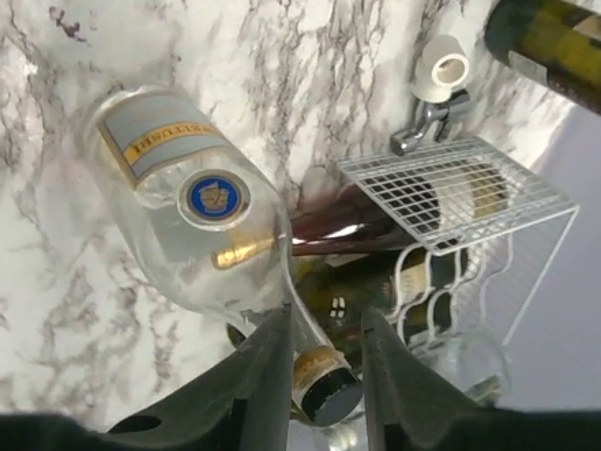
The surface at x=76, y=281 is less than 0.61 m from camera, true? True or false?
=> true
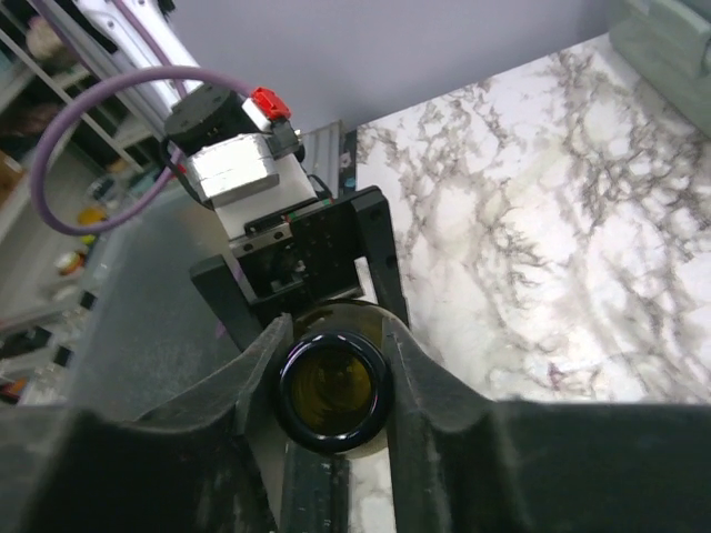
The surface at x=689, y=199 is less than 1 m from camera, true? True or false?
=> true
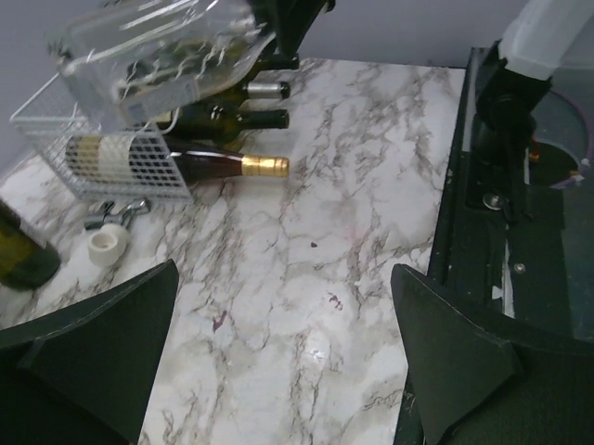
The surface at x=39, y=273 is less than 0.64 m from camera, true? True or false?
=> true
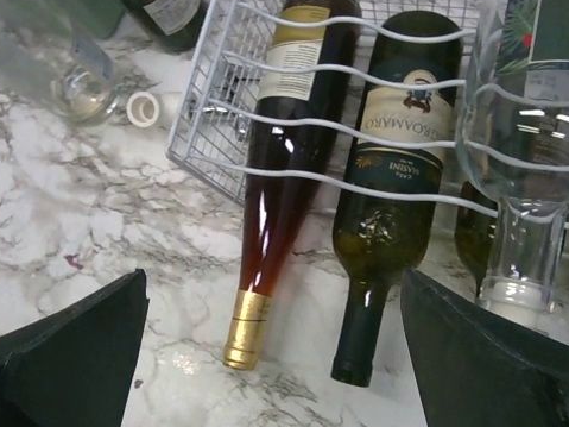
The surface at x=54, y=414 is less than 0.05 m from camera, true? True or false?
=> false
